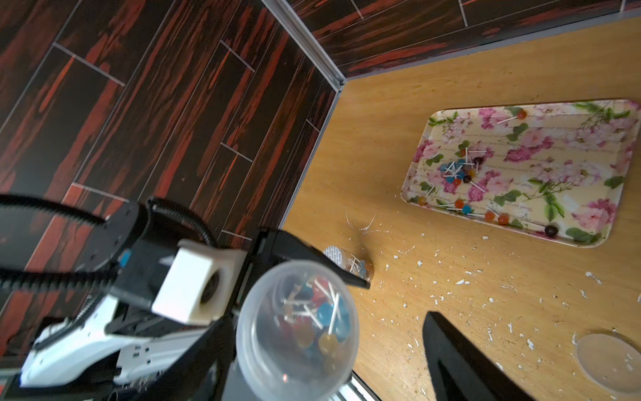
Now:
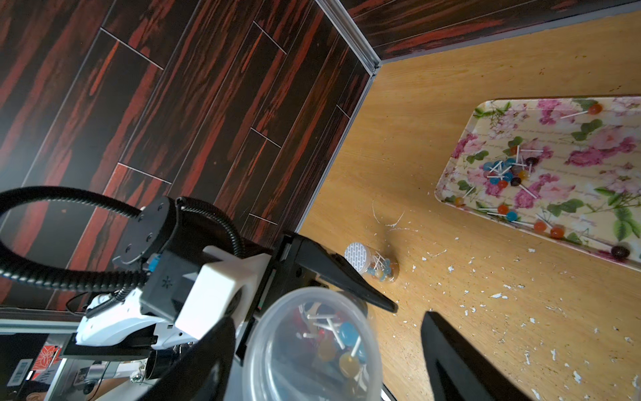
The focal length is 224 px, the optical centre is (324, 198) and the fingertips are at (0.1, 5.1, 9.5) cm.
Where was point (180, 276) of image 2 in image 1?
[155, 262]
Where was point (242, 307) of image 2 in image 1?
[220, 295]
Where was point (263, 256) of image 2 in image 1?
[240, 251]
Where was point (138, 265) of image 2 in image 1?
[107, 268]
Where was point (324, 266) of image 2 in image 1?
[301, 256]
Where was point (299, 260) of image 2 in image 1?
[275, 250]
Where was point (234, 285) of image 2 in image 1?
[212, 265]
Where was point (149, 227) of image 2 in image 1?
[117, 232]
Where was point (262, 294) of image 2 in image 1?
[241, 287]
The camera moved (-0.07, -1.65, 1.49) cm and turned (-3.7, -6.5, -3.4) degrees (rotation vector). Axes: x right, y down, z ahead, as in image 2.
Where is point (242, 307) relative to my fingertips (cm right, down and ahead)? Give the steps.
Match in image 1: (220, 295)
Lens distortion: small
With the camera's turn undone = (220, 295) rotated by (3.7, 6.5, 3.4) degrees = (247, 269)
Shift in y = 269 - 307 = -38 px
Pixels from centre = 269 - 198 = 71 px
Depth = (focal length * move down - pixels from centre * move ahead) / shift = (224 * (-1.65) - 71 * 1.49) / (-38) = (-369.6 - 105.79) / (-38) = -475.39 / (-38) = 12.5 cm
Right of the camera: about -4.6 cm
Down from the camera: about 5.7 cm
From the fingertips = (right, down, depth) - fingertips = (-4.6, 5.7, 12.5) - (0.1, 5.1, 9.5) = (-4.7, 0.6, 3.0) cm
Between the fingers? no
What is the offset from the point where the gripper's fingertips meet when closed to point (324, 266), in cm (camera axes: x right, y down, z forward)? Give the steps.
Match in image 1: (301, 256)
Lens distortion: small
With the camera's turn undone = (301, 256) rotated by (3.7, 6.5, 3.4) degrees = (324, 240)
Shift in y = 240 - 266 = -26 px
Pixels from centre = 240 - 198 = 42 px
Depth = (focal length * move down - pixels from centre * move ahead) / shift = (224 * (-1.65) - 42 * 1.49) / (-26) = (-369.6 - 62.58) / (-26) = -432.18 / (-26) = 16.6 cm
Right of the camera: about 0.0 cm
Down from the camera: about 4.7 cm
From the fingertips = (right, down, depth) - fingertips = (0.0, 4.7, 16.6) - (0.1, 5.1, 9.5) = (-0.1, -0.4, 7.1) cm
Between the fingers? no
